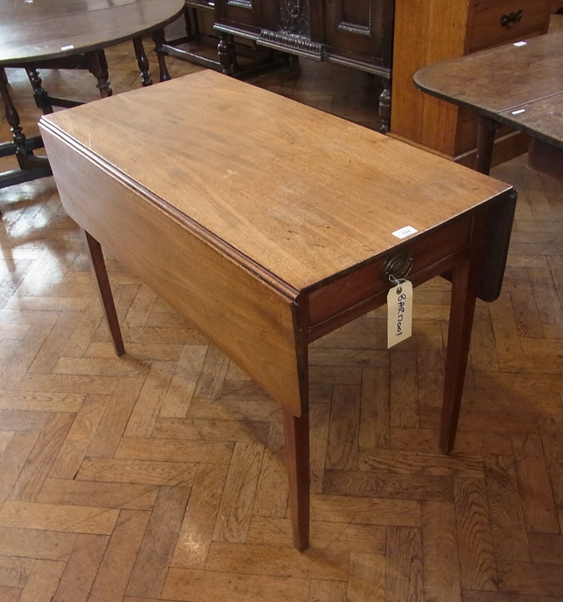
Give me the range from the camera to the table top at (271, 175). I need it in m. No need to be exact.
2.0 meters.
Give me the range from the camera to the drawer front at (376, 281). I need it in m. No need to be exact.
1.8 meters.
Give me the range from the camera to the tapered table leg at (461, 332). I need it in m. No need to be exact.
2.1 meters.
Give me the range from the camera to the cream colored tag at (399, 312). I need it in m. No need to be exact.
1.8 meters.
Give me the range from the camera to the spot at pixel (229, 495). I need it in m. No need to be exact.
2.2 meters.
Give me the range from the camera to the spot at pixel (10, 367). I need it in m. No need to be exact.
2.7 meters.
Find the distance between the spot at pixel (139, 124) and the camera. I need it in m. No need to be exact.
2.2 meters.
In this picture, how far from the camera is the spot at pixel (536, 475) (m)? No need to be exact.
2.2 meters.
